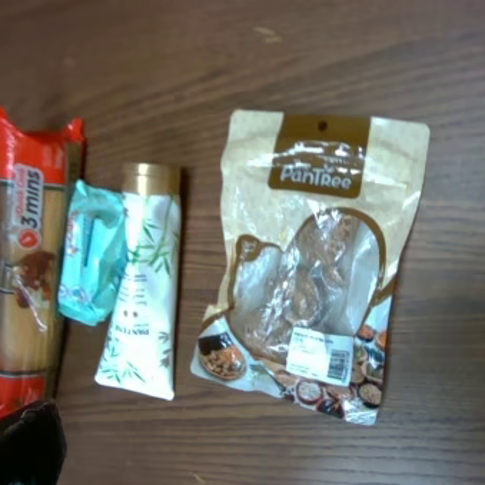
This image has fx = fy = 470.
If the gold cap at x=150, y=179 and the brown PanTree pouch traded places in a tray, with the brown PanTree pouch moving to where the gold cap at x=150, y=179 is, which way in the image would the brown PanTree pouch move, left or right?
left
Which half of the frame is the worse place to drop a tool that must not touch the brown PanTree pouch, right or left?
right
